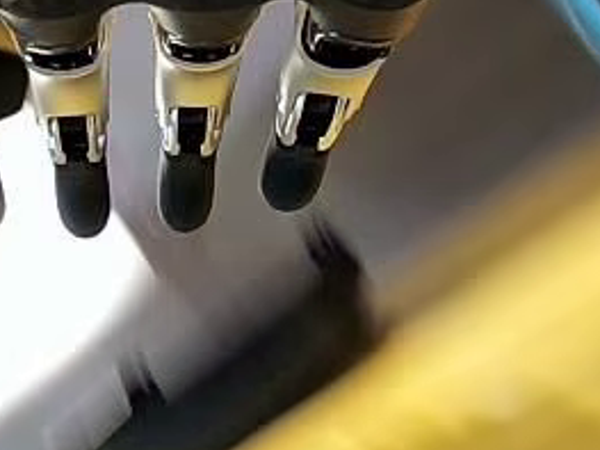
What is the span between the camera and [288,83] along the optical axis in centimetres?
17.5

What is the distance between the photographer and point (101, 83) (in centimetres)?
17.2

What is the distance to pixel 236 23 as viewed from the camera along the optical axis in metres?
0.151

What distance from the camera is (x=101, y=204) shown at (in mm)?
194

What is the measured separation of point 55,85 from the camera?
0.534 ft

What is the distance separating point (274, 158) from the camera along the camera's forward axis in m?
0.192

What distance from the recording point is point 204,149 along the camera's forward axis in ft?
0.633
